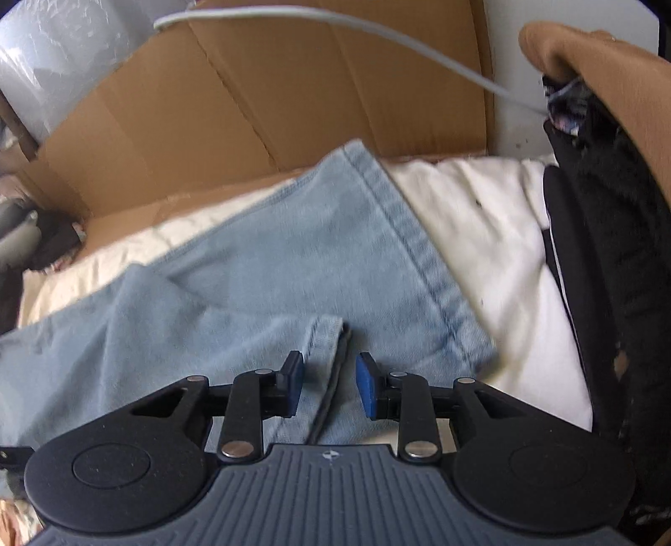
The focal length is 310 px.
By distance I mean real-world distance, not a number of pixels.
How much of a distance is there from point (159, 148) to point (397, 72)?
0.308 metres

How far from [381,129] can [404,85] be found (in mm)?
52

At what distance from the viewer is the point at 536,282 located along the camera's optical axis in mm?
151

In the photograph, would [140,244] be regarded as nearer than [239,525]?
No

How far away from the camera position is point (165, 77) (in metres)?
0.235

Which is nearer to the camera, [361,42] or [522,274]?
[522,274]

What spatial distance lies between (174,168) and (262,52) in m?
0.223

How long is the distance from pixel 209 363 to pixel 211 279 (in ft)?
0.291

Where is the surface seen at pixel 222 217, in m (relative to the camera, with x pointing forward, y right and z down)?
(0.295, -0.114, -0.070)

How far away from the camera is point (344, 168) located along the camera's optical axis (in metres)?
0.222

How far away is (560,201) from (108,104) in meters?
0.492

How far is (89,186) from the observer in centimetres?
43.8

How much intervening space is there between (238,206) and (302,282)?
0.460 ft

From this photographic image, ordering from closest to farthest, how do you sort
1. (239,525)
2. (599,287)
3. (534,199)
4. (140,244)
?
1. (239,525)
2. (599,287)
3. (534,199)
4. (140,244)

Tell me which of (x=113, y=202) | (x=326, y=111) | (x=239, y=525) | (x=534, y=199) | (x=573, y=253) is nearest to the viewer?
(x=239, y=525)

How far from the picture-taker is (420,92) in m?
0.213

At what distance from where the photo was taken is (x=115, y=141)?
0.332 m

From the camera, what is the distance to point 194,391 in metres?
0.078

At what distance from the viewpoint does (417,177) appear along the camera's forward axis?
0.220 meters

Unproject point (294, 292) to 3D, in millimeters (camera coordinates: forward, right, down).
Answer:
(200, -27, 4)

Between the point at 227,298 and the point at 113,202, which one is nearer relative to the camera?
the point at 227,298

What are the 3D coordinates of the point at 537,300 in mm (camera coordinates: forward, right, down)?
(146, 112, 8)

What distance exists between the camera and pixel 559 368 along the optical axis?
4.88 inches
